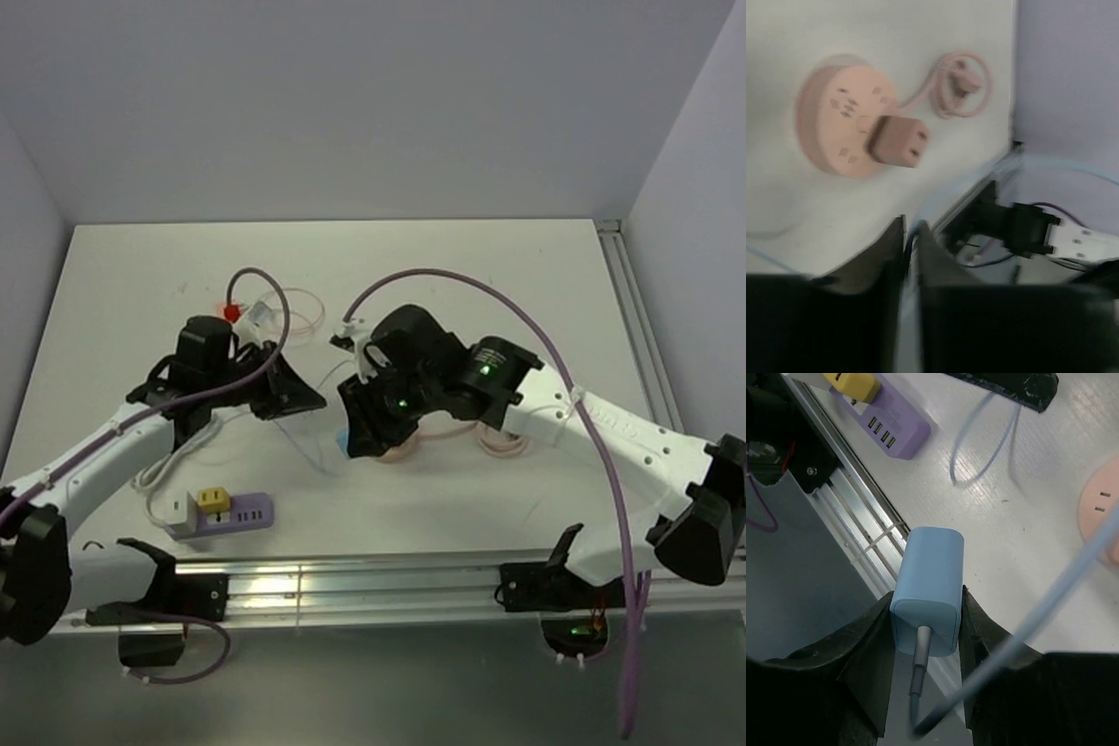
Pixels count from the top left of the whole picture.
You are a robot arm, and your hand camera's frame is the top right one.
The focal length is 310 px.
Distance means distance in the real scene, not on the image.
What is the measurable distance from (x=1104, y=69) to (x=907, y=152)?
1.804ft

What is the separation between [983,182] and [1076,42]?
1.118 feet

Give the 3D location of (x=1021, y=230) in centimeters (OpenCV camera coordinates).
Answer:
(14.5, 7.2, 50.0)

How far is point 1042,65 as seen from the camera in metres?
0.67

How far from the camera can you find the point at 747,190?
8.71 inches

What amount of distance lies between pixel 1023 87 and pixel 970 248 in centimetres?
39.6

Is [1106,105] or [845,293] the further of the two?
[1106,105]

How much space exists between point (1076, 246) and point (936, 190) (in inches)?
9.09

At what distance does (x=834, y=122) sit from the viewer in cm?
24.3

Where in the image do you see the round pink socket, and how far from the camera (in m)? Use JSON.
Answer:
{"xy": [843, 120], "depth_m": 0.250}

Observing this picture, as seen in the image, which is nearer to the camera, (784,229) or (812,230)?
(784,229)

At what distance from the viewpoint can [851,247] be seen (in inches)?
12.91

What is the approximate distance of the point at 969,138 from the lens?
20.62 inches

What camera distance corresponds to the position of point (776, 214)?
0.25 meters

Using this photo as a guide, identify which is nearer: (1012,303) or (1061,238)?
(1012,303)

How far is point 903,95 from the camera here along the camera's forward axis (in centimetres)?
35.5

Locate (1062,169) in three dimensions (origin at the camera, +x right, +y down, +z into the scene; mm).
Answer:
(320, -43, 755)

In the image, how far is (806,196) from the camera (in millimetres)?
268
